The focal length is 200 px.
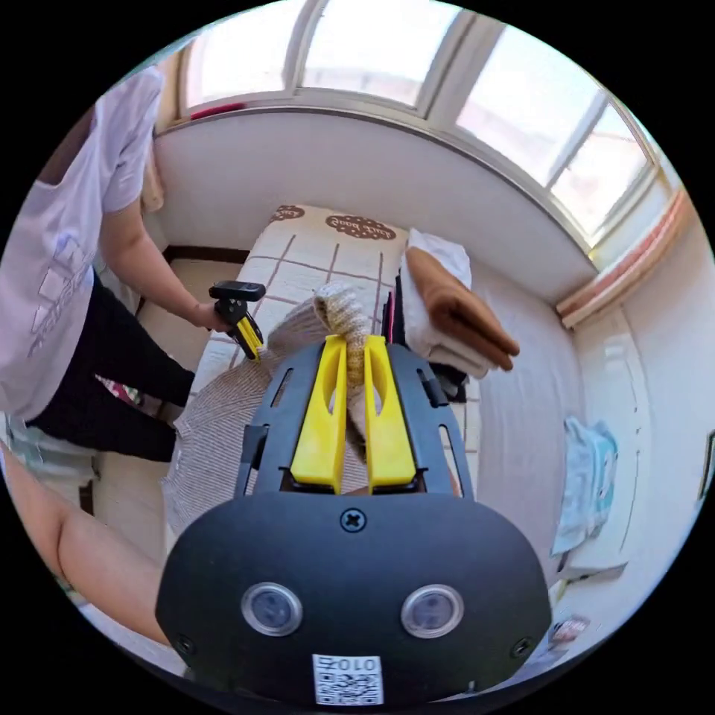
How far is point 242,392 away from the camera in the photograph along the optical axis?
0.43 m

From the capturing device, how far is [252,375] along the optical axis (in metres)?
0.44

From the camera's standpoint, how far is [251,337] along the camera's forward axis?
413 millimetres

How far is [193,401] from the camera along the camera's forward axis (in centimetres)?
41.0

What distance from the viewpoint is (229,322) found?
37.1 centimetres

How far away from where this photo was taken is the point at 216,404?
414 mm

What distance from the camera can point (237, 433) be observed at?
37.1 centimetres
